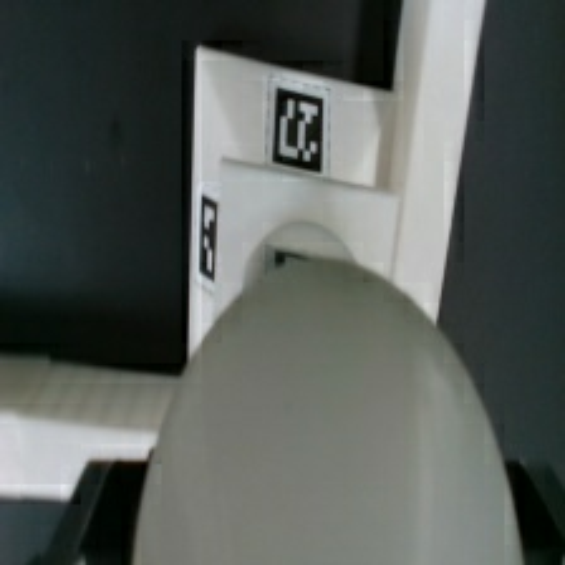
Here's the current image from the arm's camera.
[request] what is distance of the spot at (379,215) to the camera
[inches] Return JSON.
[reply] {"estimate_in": 5.0}
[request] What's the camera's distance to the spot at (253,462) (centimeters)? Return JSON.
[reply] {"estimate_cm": 6.3}
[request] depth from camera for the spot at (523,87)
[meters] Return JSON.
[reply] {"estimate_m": 0.187}
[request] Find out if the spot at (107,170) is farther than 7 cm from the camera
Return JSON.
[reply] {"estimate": true}
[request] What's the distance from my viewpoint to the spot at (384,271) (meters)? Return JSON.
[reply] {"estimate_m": 0.130}
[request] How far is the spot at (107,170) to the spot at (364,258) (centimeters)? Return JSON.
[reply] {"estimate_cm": 11.9}
